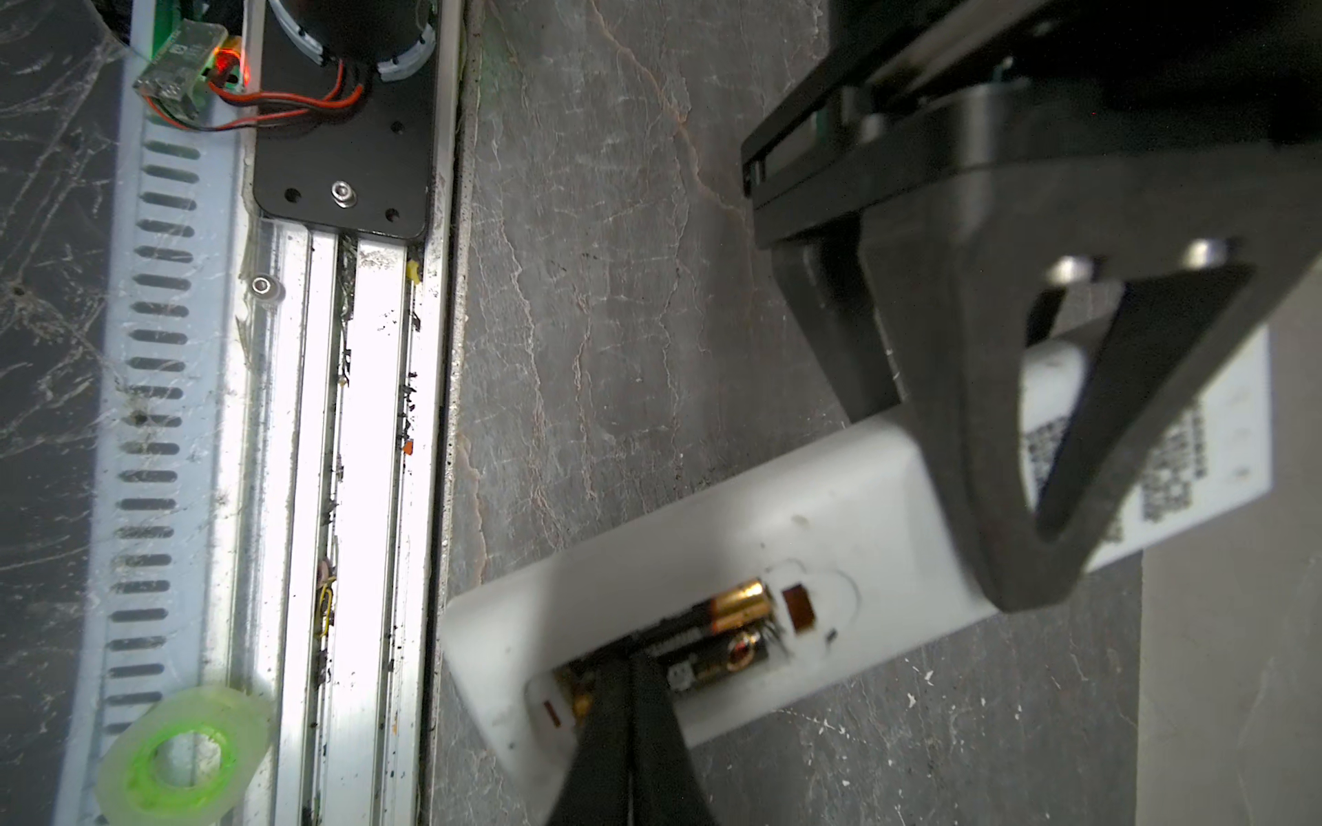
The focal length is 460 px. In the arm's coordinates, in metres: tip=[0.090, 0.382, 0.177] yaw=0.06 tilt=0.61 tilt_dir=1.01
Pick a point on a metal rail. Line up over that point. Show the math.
Metal rail: pixel (359, 429)
Where the gripper would land: (509, 519)
Offset right in the picture: about -0.071 m
Offset up in the picture: about 0.046 m
Picture right, in the arm's axes = (cos(yaw), sin(yaw)) = (cos(0.06), sin(0.06)) = (0.998, 0.060)
Picture up, in the arm's axes = (-sin(yaw), cos(yaw)) = (-0.060, 0.998)
Move = offset right * picture right + offset up * picture up = -0.071 * (0.998, 0.060) + 0.046 * (-0.060, 0.998) = (-0.074, 0.042) m
Goal = tip + move = (0.090, 0.382) + (-0.074, 0.042) = (0.016, 0.424) m
Length of the move = sqrt((-0.074)^2 + 0.042^2) = 0.085 m
Lined up to begin with (within 0.02 m)? 0.085 >= 0.02, so no
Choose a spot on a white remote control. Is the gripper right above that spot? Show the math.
White remote control: pixel (715, 558)
Where the gripper would land: (509, 519)
Offset right in the picture: about 0.012 m
Offset up in the picture: about 0.024 m, ignoring height (the point only appears below the landing spot because of the viewpoint)
Picture right, in the arm's axes = (cos(yaw), sin(yaw)) = (cos(0.06), sin(0.06)) = (0.998, 0.060)
Picture up, in the arm's axes = (-sin(yaw), cos(yaw)) = (-0.060, 0.998)
Move = offset right * picture right + offset up * picture up = 0.012 * (0.998, 0.060) + 0.024 * (-0.060, 0.998) = (0.011, 0.025) m
Goal = tip + move = (0.090, 0.382) + (0.011, 0.025) = (0.101, 0.407) m
Length of the move = sqrt(0.011^2 + 0.025^2) = 0.027 m
Lined up (within 0.02 m)? 0.027 >= 0.02, so no
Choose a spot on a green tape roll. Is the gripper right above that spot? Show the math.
Green tape roll: pixel (186, 751)
Where the gripper would land: (509, 519)
Offset right in the picture: about -0.134 m
Offset up in the picture: about -0.081 m
Picture right, in the arm's axes = (cos(yaw), sin(yaw)) = (cos(0.06), sin(0.06)) = (0.998, 0.060)
Picture up, in the arm's axes = (-sin(yaw), cos(yaw)) = (-0.060, 0.998)
Move = offset right * picture right + offset up * picture up = -0.134 * (0.998, 0.060) + (-0.081) * (-0.060, 0.998) = (-0.129, -0.089) m
Goal = tip + move = (0.090, 0.382) + (-0.129, -0.089) = (-0.039, 0.293) m
Length of the move = sqrt((-0.129)^2 + (-0.089)^2) = 0.157 m
Lined up (within 0.02 m)? 0.157 >= 0.02, so no
